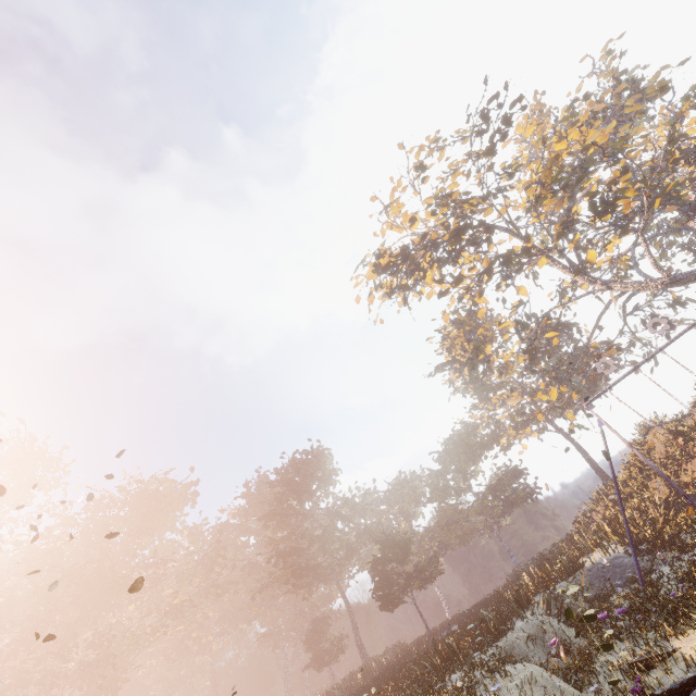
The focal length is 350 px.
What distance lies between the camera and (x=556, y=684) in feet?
26.7

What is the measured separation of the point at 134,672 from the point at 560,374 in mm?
74805

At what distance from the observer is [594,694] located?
7992mm

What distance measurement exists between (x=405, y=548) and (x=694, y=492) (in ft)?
70.8

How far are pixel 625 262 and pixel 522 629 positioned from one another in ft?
108

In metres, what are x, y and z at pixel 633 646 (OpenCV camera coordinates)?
(7.15, 7.48, 8.72)

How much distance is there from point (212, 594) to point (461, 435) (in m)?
41.4

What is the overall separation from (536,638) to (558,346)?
131 feet

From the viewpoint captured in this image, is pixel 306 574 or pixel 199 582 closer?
pixel 306 574

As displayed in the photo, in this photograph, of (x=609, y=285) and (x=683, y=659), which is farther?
(x=609, y=285)

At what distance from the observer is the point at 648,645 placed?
341 inches

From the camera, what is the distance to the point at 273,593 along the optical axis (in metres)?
56.0

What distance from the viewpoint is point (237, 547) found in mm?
69062

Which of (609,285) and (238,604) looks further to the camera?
(238,604)

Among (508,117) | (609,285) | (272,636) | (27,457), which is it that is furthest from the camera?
(272,636)

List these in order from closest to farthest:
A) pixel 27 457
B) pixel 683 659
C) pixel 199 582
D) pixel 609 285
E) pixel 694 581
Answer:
pixel 683 659, pixel 694 581, pixel 609 285, pixel 27 457, pixel 199 582

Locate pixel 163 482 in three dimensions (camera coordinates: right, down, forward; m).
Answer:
(-29.84, 21.75, 56.34)

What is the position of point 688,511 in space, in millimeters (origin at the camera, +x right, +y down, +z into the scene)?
(11573, 5556, 11812)

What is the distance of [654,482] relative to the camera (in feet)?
78.0

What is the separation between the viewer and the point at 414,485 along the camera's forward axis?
184 ft

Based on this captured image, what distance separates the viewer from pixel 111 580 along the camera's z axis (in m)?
39.4

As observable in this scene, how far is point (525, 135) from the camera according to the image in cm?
3897

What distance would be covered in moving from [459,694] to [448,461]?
42.3 metres
